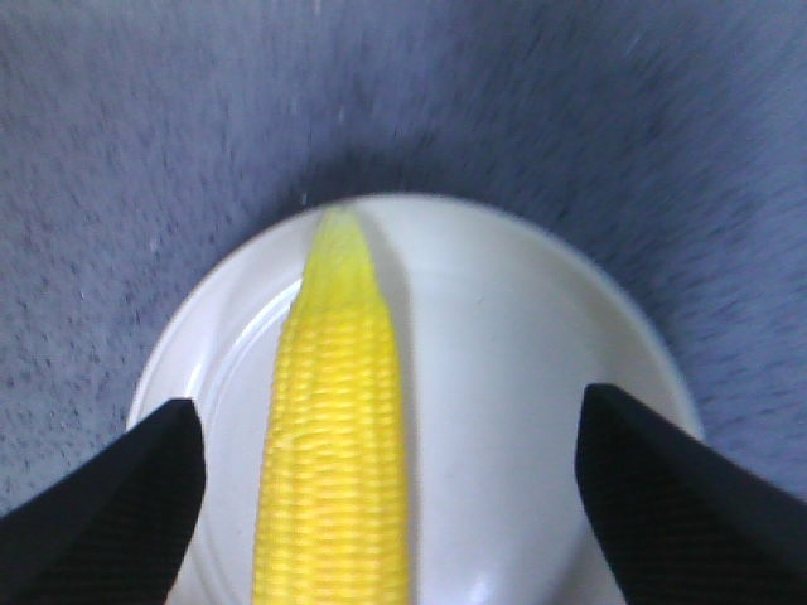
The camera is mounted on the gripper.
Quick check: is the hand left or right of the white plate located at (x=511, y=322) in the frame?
left
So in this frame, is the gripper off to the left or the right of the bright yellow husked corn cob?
right
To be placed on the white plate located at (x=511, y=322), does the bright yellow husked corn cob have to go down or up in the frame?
up
